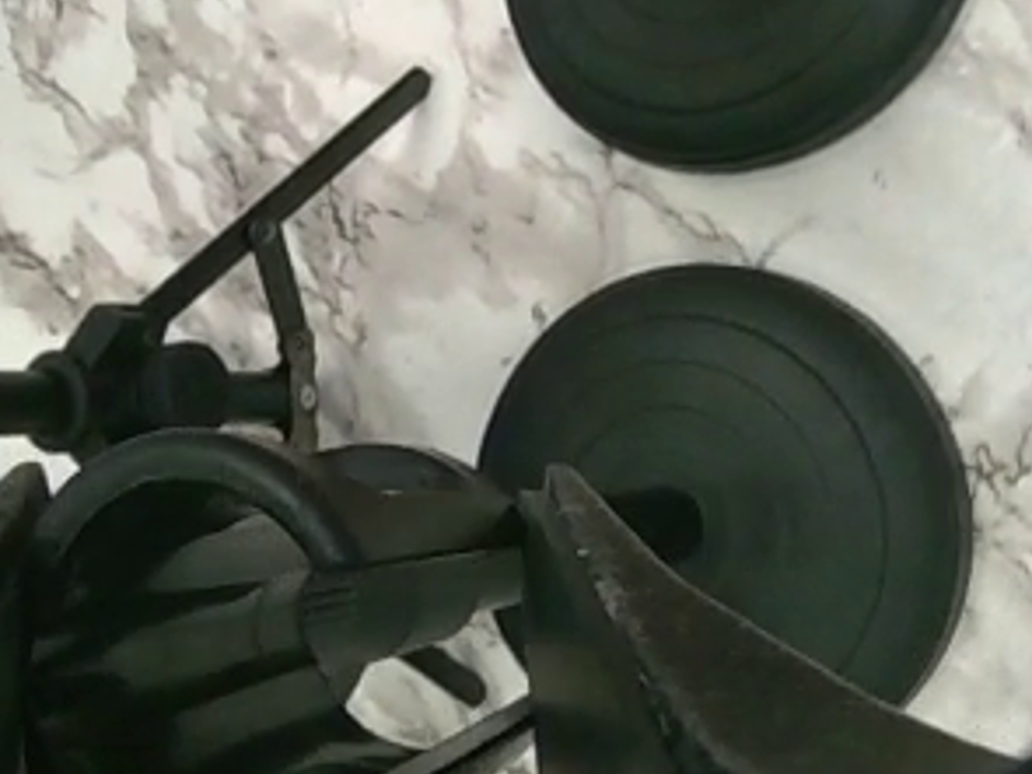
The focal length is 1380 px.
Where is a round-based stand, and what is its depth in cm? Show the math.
Location: (746, 415)
Opposite edges: (554, 327), (968, 560)
Apparent size = sqrt((968 - 554)^2 + (560 - 327)^2) = 475 px
Actual size ≈ 10.0 cm
Distance from the camera = focal length * actual size / apparent size = 1380 * 10.0 / 475 = 29.1 cm
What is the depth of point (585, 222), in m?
0.33
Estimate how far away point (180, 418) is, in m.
0.30
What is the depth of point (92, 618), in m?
0.12
